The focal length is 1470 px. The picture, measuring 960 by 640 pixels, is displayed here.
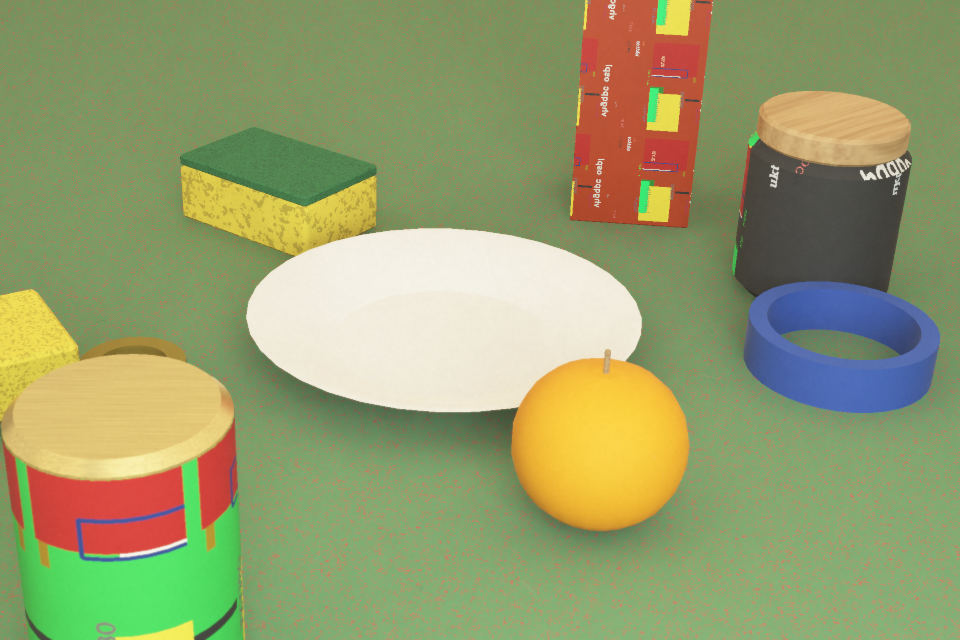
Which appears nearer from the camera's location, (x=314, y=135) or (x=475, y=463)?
(x=475, y=463)

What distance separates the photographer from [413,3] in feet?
4.270

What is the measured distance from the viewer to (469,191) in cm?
92.8

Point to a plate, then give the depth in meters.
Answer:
(438, 317), 0.767 meters

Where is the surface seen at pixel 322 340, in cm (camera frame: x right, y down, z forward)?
(-7.9, 1.0, 73.6)

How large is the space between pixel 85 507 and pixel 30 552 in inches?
1.39

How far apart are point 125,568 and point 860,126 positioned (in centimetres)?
46.7

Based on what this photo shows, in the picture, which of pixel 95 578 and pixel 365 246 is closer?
pixel 95 578

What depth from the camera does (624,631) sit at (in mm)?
556

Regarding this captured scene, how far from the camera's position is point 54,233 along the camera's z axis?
850 millimetres

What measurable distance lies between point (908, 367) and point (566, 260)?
192 millimetres

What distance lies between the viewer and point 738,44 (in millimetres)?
1229

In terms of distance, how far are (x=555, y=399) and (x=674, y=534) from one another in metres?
0.081

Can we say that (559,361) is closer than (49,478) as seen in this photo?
No

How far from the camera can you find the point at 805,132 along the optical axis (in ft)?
2.472

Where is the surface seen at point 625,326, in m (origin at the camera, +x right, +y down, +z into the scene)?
(0.073, 0.003, 0.733)

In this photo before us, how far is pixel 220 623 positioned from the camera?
498 mm

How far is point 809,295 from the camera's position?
76.9 cm
